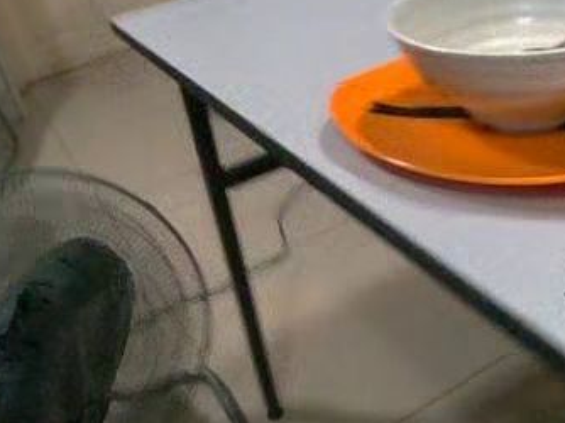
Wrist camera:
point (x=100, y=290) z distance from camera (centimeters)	8.8
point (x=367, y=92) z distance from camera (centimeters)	45.1
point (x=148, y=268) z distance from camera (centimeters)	98.7
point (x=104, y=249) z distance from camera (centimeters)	9.4
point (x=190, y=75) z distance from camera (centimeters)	58.8
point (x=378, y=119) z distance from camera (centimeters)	42.4
